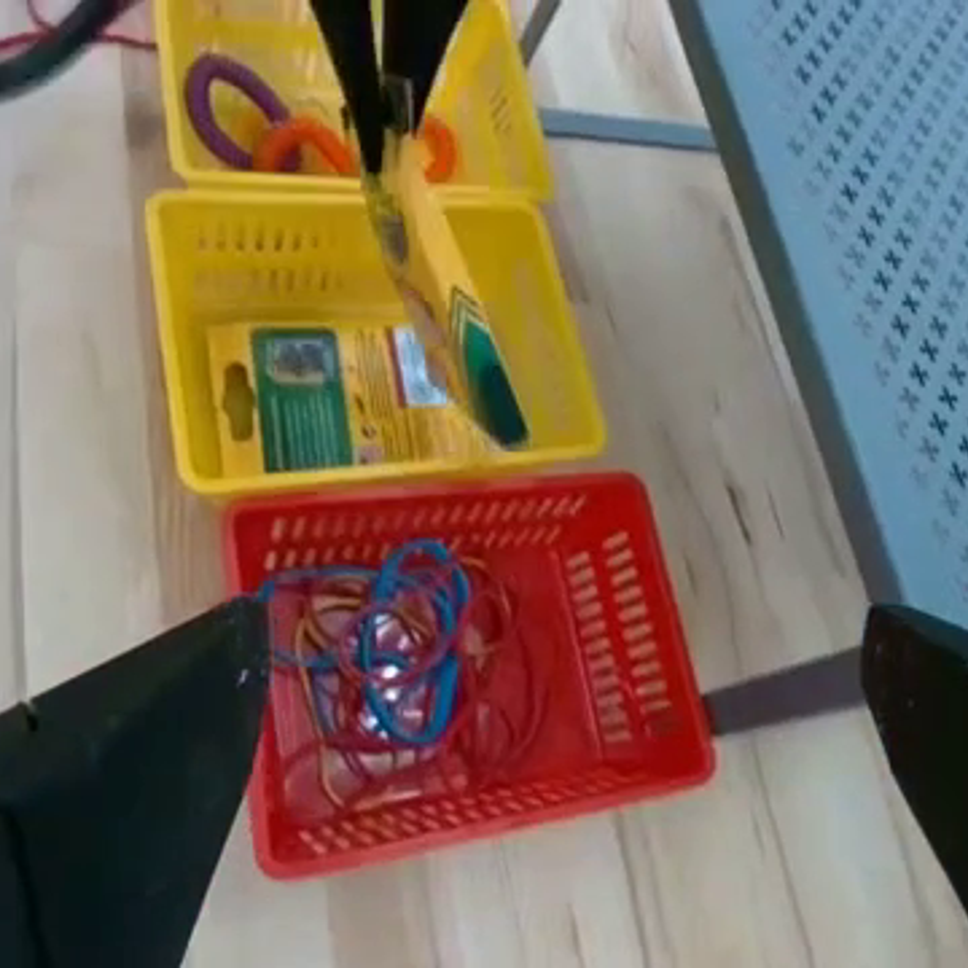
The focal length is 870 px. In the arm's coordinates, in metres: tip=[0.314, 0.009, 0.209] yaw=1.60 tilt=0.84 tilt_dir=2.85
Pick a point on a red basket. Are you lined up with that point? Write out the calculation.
Red basket: pixel (557, 533)
Spot straight below the gripper: (311, 789)
Error right in the picture ≈ 0.088 m
Error up in the picture ≈ 0.098 m
Picture right, in the arm's axes = (cos(yaw), sin(yaw)) = (cos(1.60), sin(1.60)) = (-0.029, 1.000)
Picture up, in the arm's axes = (-sin(yaw), cos(yaw)) = (-1.000, -0.029)
Move = error right * picture right + error up * picture up = 0.088 * (-0.029, 1.000) + 0.098 * (-1.000, -0.029) = (-0.101, 0.085) m
New position = tip + move = (0.314, 0.009) + (-0.101, 0.085) = (0.213, 0.094) m
Distance to move = sqrt((-0.101)^2 + 0.085^2) = 0.132 m
Lined up (within 0.02 m)? 0.132 >= 0.02, so no
